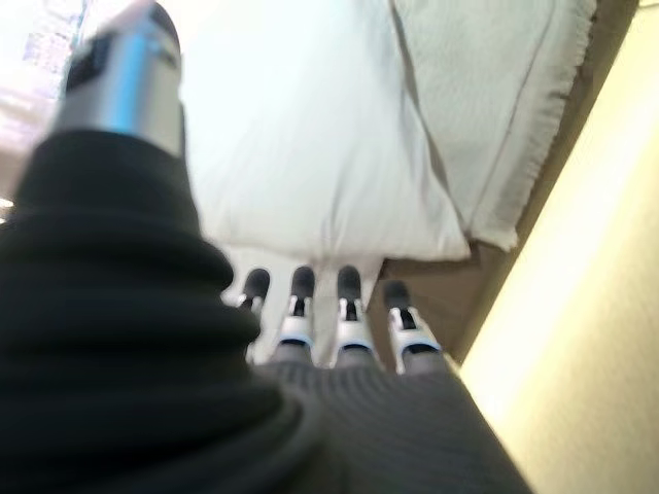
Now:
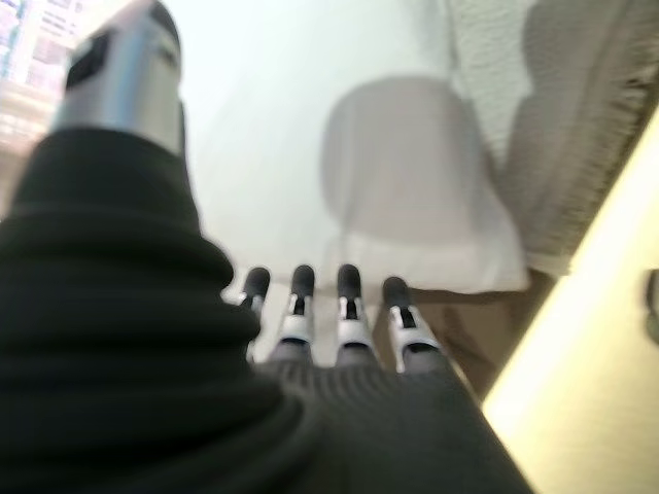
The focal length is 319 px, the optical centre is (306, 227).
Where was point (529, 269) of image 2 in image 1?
[481, 242]
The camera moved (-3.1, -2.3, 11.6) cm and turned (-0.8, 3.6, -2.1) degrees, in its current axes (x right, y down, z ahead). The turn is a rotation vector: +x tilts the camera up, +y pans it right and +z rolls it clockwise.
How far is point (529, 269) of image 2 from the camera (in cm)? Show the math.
In image 1: (481, 242)
Lens distortion: small
Without the rotation = (481, 242) rotated by (0.8, -3.6, 2.1) degrees = (455, 243)
Parallax in x = 455 - 529 = -74 px
Pixels from centre = 455 - 306 = 149 px
Depth = (focal length * move right - pixels from centre * move ahead) / parallax = (319 * (-3.1) - 149 * 11.6) / (-74) = (-988.9 - 1728.4) / (-74) = -2717.3 / (-74) = 36.7 cm
